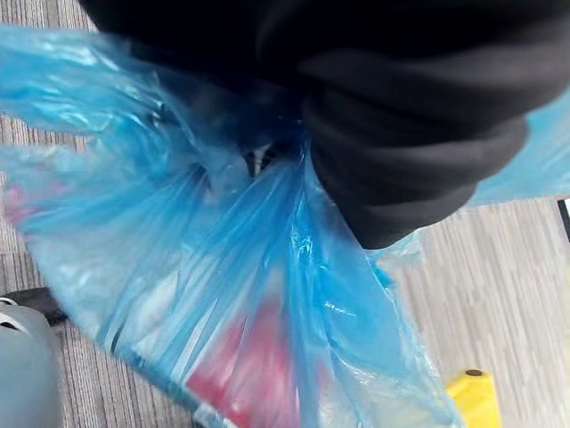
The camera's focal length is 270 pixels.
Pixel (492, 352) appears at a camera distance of 114.4 cm.
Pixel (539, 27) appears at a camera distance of 3.9 cm.
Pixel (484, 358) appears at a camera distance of 110.4 cm.
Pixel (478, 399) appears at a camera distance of 35.7 cm.
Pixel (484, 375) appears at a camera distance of 38.7 cm.
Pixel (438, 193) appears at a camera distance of 6.2 cm.
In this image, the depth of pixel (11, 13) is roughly 53.3 cm.
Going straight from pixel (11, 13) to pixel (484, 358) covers 177.4 cm.
